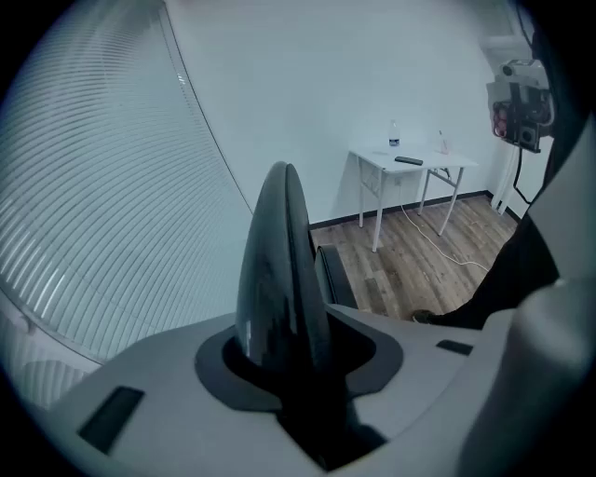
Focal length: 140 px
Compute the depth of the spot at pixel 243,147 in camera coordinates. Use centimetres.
roughly 94.0 centimetres

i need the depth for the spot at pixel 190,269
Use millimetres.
roughly 451 millimetres

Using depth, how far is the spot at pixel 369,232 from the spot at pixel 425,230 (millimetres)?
roughly 592 millimetres

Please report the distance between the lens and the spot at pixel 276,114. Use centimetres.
roughly 79.4 centimetres

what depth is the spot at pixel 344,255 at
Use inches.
roughly 48.2 inches

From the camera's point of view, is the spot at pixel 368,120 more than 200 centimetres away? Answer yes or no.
no

